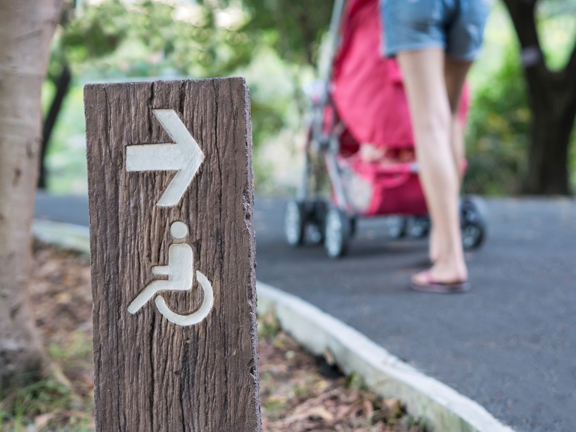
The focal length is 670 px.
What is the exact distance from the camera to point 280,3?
641 centimetres

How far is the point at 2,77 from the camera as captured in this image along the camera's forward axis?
6.86ft

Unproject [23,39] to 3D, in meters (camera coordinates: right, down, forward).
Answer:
(-0.83, -0.55, 2.10)

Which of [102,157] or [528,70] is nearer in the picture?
[102,157]

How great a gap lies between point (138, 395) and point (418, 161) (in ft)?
7.07

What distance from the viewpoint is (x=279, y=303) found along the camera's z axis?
3006 mm

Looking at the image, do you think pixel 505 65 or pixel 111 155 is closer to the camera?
pixel 111 155

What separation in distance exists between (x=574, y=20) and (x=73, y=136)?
16764mm

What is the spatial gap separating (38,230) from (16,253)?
369 cm

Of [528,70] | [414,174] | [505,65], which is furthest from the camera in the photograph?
[505,65]

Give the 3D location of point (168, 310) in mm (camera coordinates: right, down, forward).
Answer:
(-243, 192, 1363)

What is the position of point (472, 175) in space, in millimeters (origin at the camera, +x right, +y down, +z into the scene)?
(3375, -749, 12217)

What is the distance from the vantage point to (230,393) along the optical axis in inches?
53.9

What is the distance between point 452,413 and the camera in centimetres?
169

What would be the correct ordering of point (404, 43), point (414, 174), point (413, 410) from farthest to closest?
point (414, 174) → point (404, 43) → point (413, 410)

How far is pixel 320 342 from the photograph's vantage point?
8.44 ft

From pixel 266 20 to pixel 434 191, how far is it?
4704 millimetres

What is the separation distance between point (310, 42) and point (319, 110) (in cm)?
421

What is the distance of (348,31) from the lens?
453 cm

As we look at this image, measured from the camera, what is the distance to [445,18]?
10.7ft

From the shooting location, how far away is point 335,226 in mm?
4383

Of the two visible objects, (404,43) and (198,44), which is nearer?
(404,43)

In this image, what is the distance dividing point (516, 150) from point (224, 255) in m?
12.1
